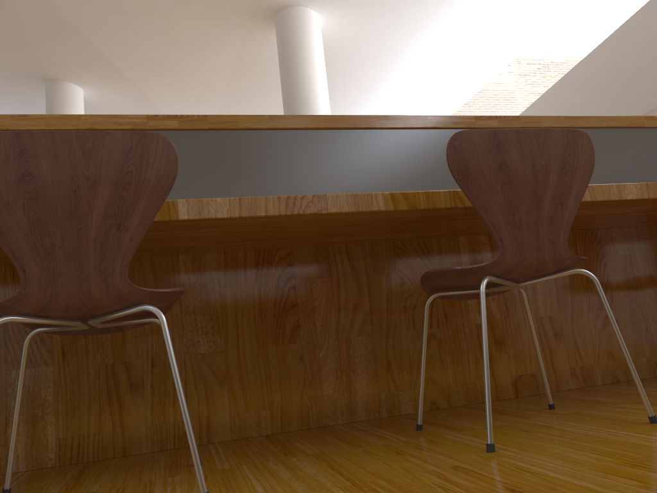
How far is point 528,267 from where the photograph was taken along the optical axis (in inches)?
51.4

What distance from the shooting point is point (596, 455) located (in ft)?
3.37

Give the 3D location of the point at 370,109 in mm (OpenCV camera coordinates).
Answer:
(539, -1756, 7295)

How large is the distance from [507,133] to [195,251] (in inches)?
37.1

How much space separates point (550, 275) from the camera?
135 cm

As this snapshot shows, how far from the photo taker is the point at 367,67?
6.25 metres

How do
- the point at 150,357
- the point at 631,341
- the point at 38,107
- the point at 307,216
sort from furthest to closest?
the point at 38,107 → the point at 631,341 → the point at 150,357 → the point at 307,216

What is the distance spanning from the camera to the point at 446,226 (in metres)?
1.73

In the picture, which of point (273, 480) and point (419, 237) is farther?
point (419, 237)

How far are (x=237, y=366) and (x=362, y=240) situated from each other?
21.6 inches

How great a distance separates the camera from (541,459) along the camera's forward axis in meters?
1.04

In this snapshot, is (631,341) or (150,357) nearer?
(150,357)

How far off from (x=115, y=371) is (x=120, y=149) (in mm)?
792

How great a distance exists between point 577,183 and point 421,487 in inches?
31.6

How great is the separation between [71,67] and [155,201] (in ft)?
20.6

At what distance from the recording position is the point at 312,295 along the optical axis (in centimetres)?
180

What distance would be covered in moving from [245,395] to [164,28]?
4.86 m

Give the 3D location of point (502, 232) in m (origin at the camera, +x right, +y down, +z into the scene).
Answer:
(0.39, -0.03, 1.28)

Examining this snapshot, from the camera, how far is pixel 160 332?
166 centimetres

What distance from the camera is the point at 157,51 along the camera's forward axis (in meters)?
6.00

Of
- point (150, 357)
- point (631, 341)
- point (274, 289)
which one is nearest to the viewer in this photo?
point (150, 357)

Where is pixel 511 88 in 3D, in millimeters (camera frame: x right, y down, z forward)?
(1673, -1444, 5215)

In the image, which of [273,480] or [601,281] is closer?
[273,480]
